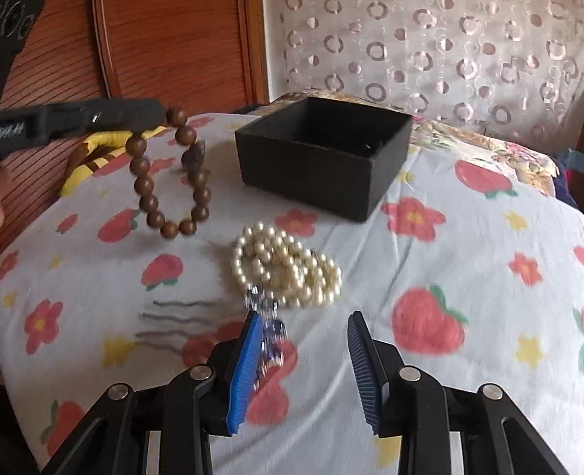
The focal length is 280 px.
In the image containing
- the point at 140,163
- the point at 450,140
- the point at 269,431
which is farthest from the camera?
the point at 450,140

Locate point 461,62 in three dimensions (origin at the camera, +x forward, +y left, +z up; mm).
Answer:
(1351, -1098, 1187)

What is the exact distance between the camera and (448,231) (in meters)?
0.205

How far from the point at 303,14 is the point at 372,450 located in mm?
2360

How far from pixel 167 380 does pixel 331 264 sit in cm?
12.2

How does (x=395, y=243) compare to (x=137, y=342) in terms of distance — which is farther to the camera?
(x=395, y=243)

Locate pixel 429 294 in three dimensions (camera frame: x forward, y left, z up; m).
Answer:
(0.164, -0.088, -0.036)

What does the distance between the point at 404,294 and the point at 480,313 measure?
0.055 meters

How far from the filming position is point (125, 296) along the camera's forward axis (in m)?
0.179

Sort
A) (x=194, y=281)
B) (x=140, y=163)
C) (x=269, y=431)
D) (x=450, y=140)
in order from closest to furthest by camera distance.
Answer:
(x=269, y=431)
(x=140, y=163)
(x=194, y=281)
(x=450, y=140)

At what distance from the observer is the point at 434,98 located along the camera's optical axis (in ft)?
5.334

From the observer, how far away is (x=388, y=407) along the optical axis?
6.5cm

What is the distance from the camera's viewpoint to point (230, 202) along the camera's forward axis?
25.2 cm

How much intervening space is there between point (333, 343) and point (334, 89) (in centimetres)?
219.8

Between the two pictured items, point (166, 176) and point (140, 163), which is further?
point (166, 176)

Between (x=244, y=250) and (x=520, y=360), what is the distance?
20.0 cm

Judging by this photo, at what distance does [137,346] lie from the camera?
149 mm

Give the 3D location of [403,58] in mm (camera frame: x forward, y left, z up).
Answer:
(1552, -746, 1250)

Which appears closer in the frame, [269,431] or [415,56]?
[269,431]

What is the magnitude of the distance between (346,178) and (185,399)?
175 mm

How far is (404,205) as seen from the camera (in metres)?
0.233

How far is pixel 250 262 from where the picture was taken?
0.188 metres

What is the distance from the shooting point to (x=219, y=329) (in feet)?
0.519
